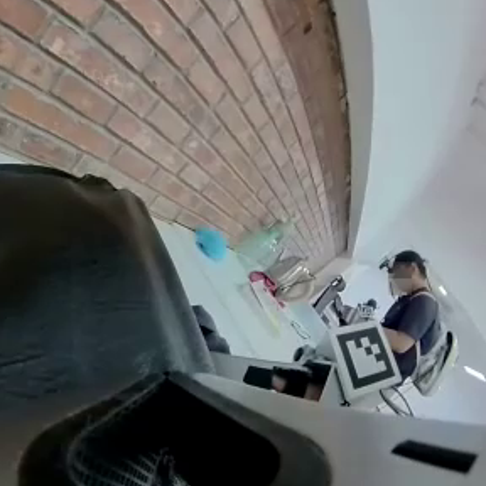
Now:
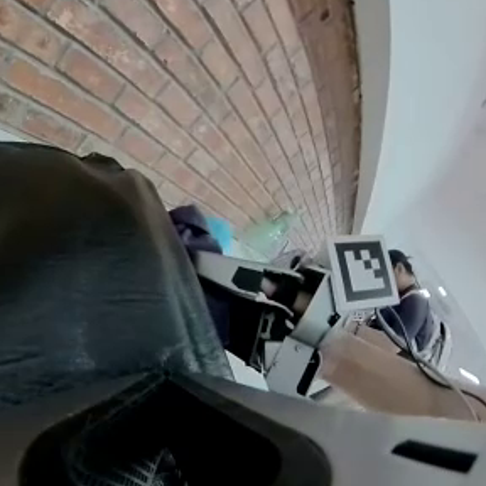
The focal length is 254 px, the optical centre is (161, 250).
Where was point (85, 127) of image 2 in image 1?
[80, 147]
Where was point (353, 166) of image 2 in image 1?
[344, 172]
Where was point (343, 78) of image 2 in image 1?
[329, 88]
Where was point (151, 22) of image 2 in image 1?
[139, 46]
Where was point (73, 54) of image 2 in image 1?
[66, 79]
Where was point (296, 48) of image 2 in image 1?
[280, 62]
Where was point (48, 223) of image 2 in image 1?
[46, 245]
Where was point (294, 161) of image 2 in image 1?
[285, 170]
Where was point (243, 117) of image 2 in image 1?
[232, 131]
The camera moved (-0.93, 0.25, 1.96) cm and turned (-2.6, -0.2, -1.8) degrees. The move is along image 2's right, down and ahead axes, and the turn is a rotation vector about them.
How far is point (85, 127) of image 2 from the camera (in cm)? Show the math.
In image 1: (80, 147)
Lens distortion: too large to triangulate
Depth ≈ 44.0 cm
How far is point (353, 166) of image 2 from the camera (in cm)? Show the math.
In image 1: (344, 172)
Lens distortion: too large to triangulate
Depth ≈ 105.9 cm
